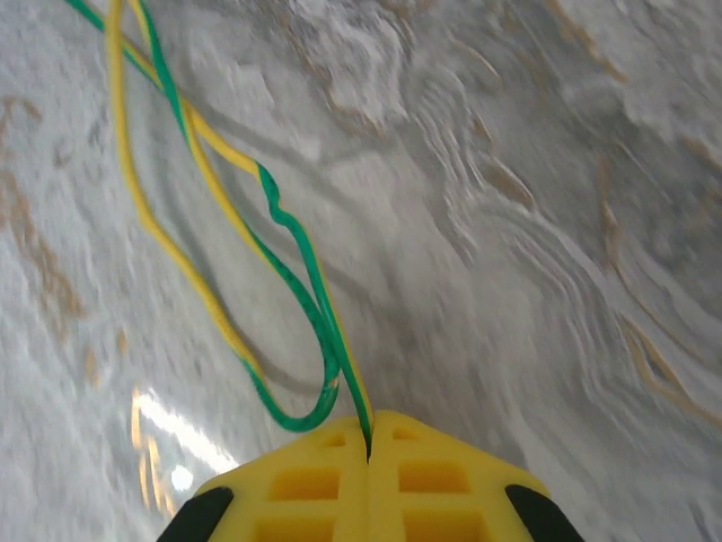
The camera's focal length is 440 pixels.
the depth at the surface at (342, 308)? In inches, please. Number only.
4.0

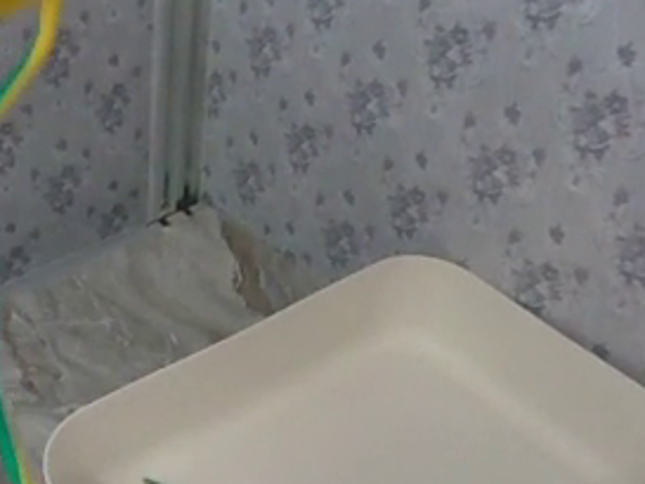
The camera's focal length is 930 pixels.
the depth at the surface at (636, 48)? In inches, please. Number only.
22.6

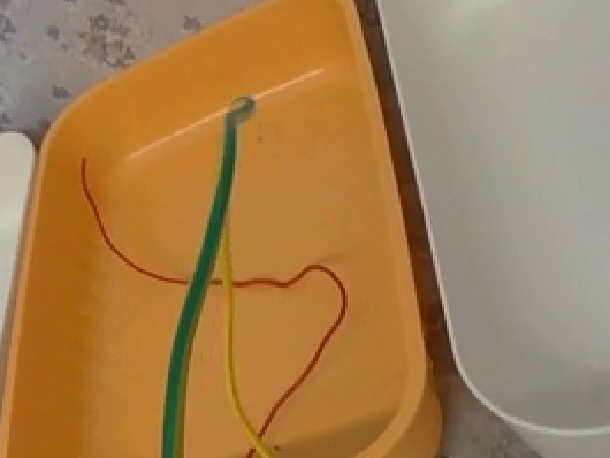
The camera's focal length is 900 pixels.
the depth at the surface at (463, 240)? In inches, please. Number only.
18.5

